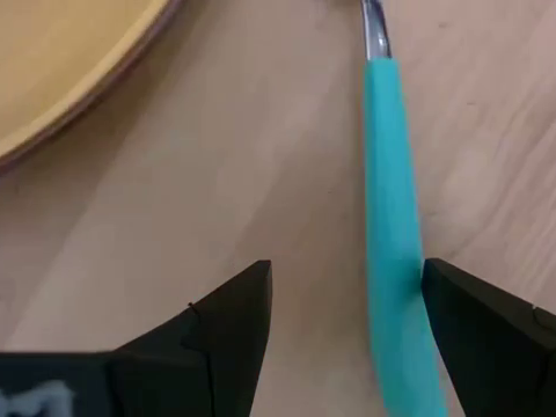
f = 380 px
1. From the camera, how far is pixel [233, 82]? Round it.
0.12 m
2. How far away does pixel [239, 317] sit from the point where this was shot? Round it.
0.07 m
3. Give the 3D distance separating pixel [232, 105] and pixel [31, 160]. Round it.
0.06 m
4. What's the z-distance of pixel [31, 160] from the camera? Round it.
0.12 m
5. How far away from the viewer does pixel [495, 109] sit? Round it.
0.12 m
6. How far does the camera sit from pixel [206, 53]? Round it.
0.12 m
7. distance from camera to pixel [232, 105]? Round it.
0.12 m
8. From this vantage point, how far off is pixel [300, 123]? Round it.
0.12 m
